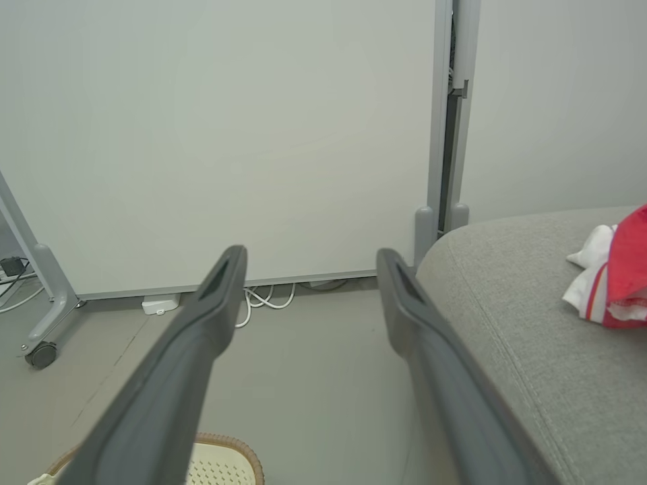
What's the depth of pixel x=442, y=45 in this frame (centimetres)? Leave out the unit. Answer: 60.1
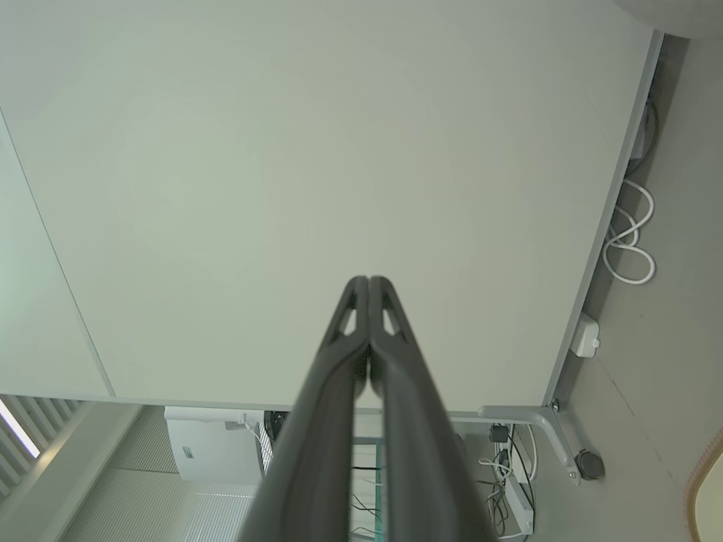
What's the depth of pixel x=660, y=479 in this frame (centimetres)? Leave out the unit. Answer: 64.1
